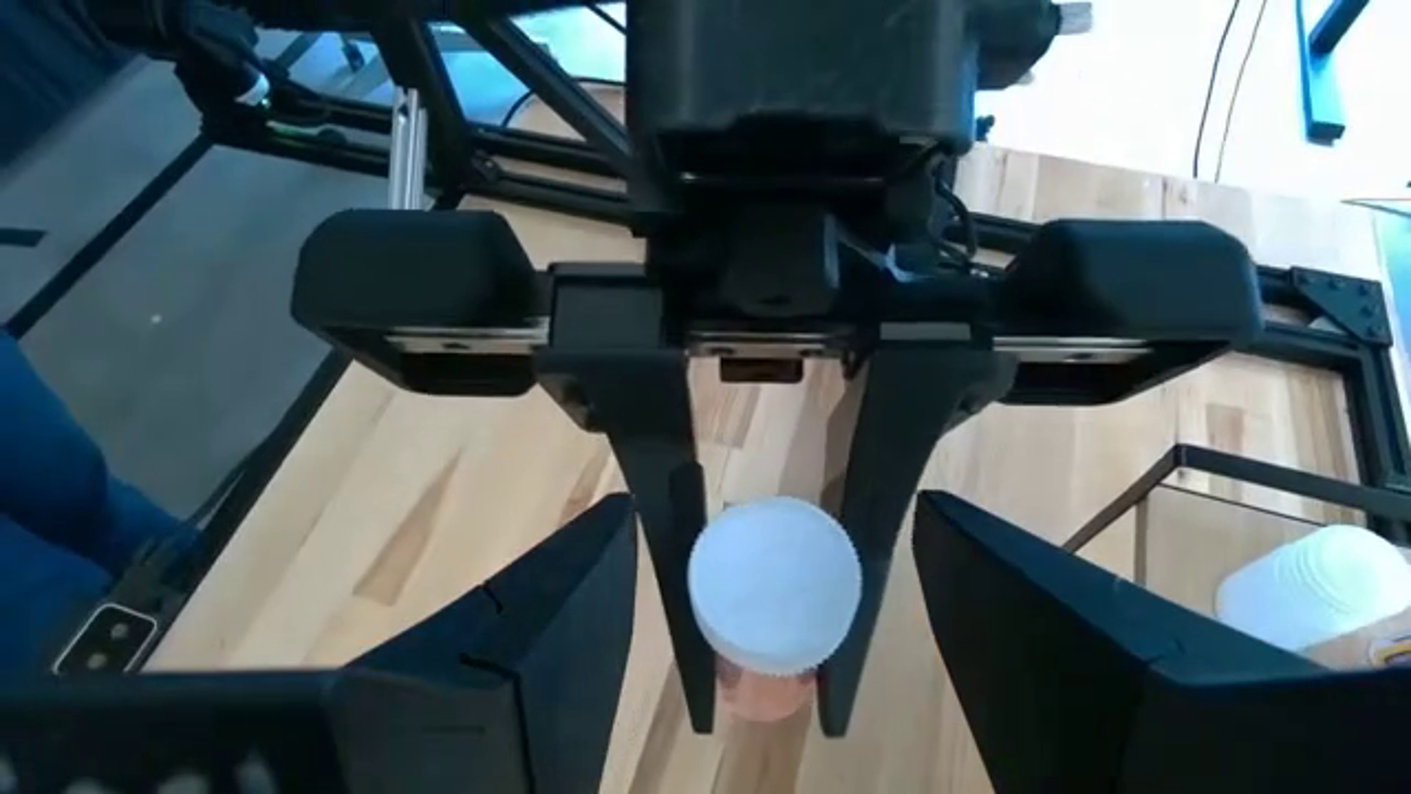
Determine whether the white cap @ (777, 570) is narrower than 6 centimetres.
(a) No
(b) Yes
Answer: (b)
